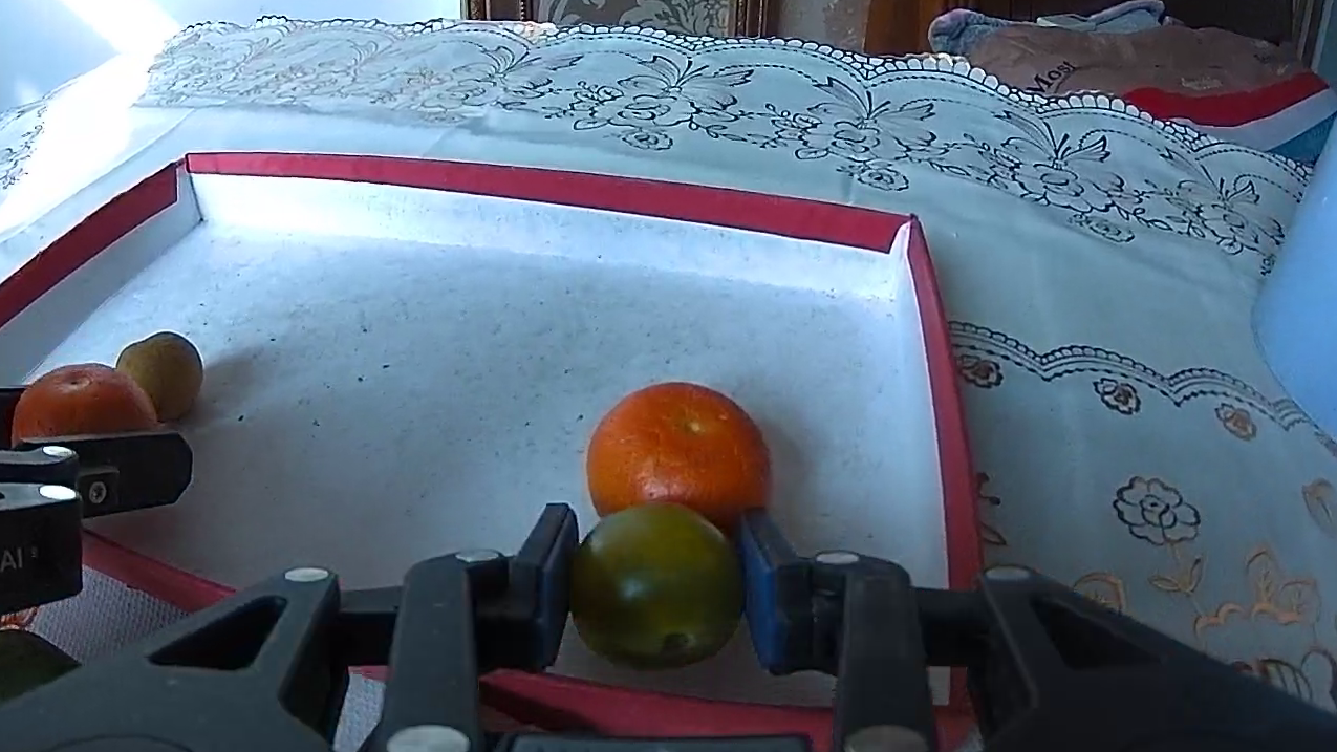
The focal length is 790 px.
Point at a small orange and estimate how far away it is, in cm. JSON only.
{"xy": [677, 442], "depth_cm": 17.1}
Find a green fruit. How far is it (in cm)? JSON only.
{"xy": [654, 578], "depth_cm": 12.0}
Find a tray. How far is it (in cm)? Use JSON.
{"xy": [415, 337], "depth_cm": 25.4}
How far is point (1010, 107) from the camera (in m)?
0.47
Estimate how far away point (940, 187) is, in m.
0.36
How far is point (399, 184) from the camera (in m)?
0.29
